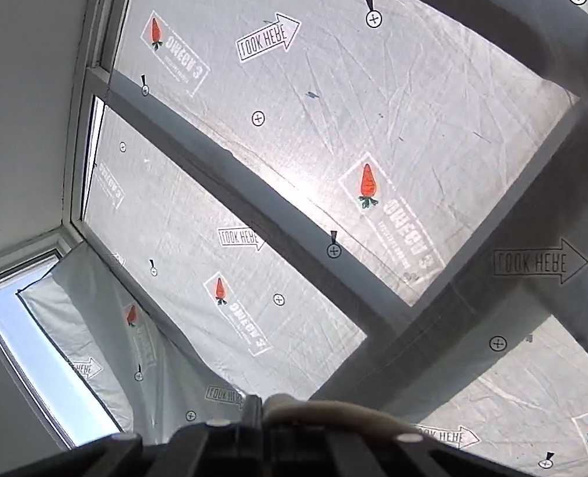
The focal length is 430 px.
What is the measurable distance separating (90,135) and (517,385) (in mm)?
1202

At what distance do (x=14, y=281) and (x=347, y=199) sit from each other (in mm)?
1136

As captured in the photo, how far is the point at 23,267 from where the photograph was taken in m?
1.273

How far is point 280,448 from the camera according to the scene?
90 millimetres

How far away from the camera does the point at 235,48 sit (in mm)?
745

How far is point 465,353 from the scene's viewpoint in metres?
0.659

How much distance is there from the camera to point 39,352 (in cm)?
106.3

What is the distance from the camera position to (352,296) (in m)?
0.778

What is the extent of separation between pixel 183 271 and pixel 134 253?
21.3 cm

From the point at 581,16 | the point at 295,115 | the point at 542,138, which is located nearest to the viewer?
the point at 581,16

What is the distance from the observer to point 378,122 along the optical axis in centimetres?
64.2

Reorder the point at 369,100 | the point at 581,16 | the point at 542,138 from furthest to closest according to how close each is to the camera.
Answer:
the point at 369,100
the point at 542,138
the point at 581,16

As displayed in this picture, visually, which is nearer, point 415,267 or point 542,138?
point 542,138

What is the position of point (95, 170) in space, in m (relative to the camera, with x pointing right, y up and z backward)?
(-0.572, 0.211, -1.170)

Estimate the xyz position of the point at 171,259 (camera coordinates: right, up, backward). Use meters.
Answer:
(-0.307, -0.049, -1.067)

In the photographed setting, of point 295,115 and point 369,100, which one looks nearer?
point 369,100

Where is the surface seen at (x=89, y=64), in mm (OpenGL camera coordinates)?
(-542, 492, -1026)

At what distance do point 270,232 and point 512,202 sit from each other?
1.482 ft

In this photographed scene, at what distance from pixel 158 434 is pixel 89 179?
0.772m

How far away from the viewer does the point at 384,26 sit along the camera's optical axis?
1.893ft

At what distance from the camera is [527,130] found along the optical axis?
505mm

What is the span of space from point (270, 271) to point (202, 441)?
0.800m

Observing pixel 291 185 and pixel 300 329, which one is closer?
pixel 291 185
